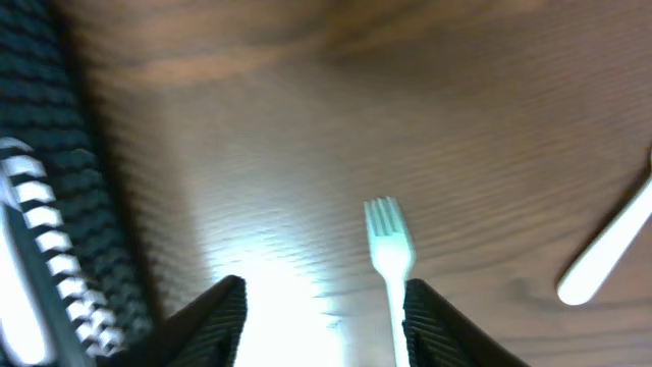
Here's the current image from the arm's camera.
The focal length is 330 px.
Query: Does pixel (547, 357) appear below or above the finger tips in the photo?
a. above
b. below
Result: b
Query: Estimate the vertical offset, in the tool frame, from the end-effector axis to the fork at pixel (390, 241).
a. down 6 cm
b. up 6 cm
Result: a
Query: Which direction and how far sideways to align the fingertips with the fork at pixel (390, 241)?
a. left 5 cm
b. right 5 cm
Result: b
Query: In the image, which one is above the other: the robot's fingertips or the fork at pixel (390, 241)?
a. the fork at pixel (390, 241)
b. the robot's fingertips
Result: a
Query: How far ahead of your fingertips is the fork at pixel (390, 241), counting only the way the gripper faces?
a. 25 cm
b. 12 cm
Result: b
